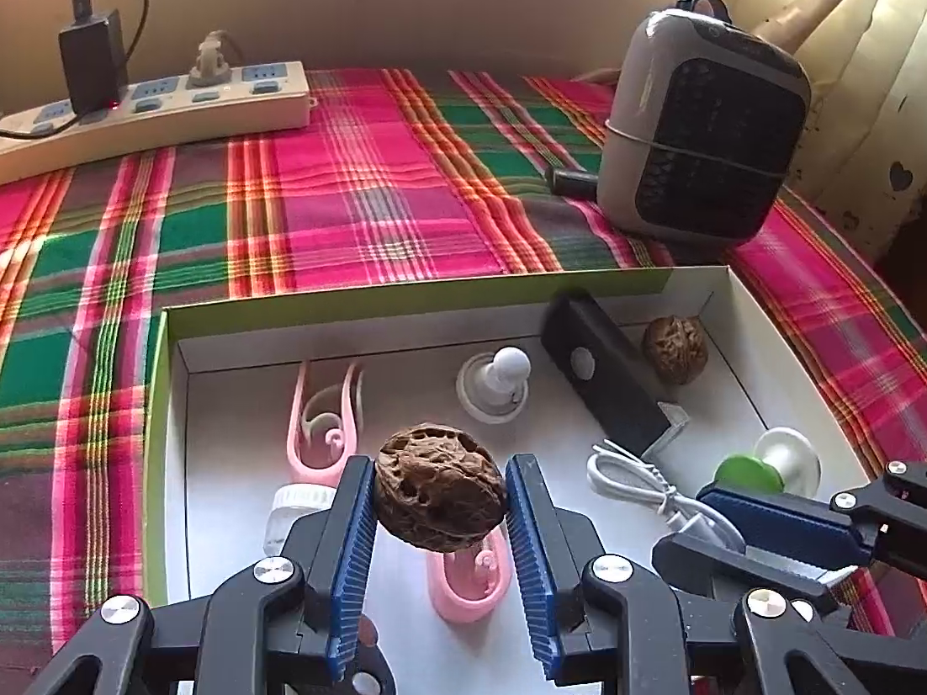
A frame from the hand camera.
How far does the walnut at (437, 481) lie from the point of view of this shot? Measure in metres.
0.104 m from the camera.
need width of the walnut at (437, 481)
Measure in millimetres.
Roughly 28 mm.
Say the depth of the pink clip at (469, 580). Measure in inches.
The pink clip at (469, 580) sits about 5.2 in away.
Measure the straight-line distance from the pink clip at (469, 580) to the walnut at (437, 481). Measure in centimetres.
I'd say 4.9 cm.
